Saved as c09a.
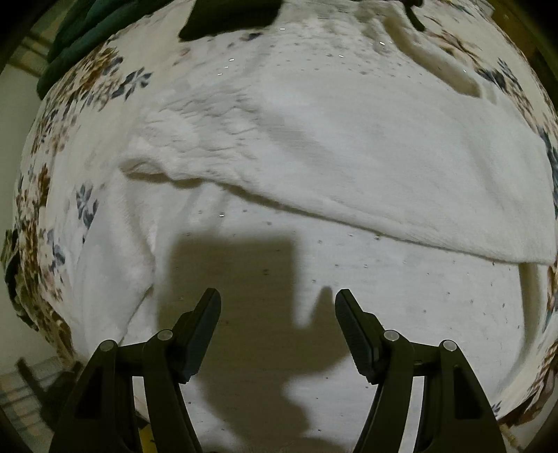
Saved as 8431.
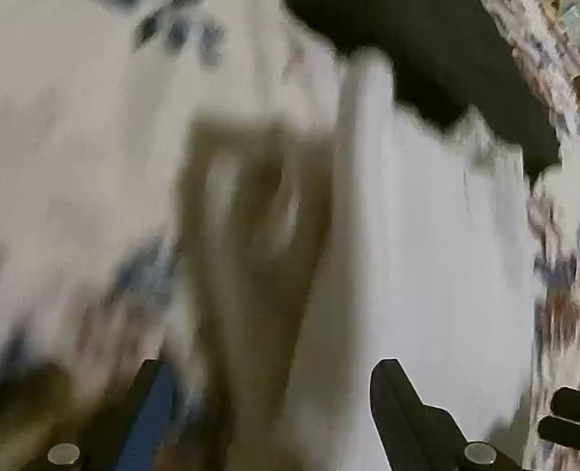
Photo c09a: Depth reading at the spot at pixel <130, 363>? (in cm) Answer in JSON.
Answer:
{"answer_cm": 5.5}
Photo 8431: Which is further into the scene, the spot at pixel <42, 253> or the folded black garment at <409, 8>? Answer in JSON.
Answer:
{"answer": "folded black garment at <409, 8>"}
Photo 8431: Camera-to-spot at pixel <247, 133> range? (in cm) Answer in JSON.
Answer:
{"answer_cm": 20.4}
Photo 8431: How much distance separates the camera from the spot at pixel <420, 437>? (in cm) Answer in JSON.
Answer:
{"answer_cm": 8.2}
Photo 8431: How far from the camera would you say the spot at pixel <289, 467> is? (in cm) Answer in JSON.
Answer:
{"answer_cm": 15.4}
